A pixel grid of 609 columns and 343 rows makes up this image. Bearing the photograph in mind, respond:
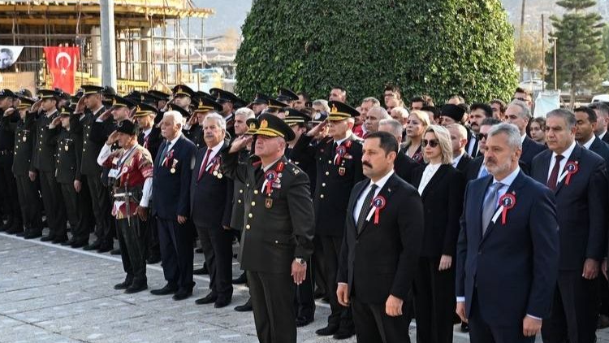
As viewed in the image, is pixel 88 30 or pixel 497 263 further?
pixel 88 30

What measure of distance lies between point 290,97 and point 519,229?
26.5ft

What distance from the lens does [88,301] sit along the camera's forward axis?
9780 mm

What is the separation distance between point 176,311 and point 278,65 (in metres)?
5.84

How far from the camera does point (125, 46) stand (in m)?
38.2

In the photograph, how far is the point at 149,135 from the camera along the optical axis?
1160 centimetres

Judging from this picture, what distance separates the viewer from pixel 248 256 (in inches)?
261

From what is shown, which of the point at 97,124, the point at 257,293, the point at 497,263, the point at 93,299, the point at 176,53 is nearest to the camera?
the point at 497,263

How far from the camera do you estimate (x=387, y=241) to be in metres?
5.94

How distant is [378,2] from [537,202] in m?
8.85

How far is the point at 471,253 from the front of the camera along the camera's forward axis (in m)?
5.34

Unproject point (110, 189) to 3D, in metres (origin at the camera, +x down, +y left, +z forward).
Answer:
(0.22, 2.35, 11.93)

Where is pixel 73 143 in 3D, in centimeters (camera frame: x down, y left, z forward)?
(-35, 287, 1230)

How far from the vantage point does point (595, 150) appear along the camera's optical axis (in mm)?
7571

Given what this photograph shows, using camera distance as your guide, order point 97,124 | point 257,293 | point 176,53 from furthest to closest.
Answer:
point 176,53 > point 97,124 > point 257,293

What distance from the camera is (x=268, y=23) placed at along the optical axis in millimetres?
14484

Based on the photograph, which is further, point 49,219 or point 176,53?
point 176,53

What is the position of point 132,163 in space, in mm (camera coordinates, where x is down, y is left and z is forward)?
(-77, 1755, 10087)

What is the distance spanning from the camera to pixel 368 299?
5911 millimetres

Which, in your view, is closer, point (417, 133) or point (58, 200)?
point (417, 133)

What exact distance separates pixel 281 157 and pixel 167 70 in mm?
32260

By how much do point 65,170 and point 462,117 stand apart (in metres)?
5.21

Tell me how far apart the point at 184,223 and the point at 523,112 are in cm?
356
